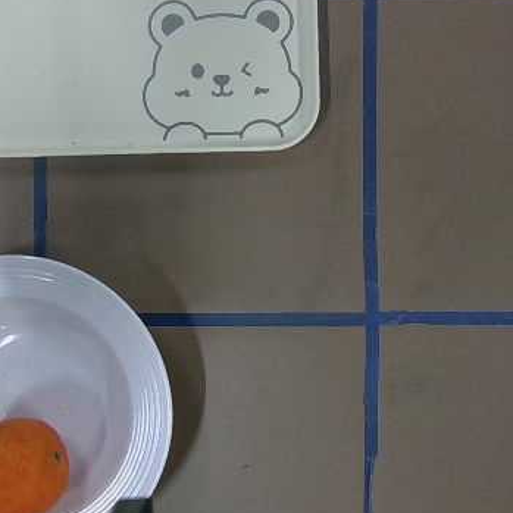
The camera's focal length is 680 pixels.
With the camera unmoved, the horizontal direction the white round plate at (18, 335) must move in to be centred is right.
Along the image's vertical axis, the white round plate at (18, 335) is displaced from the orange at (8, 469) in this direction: up.
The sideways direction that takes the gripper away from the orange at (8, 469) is right.
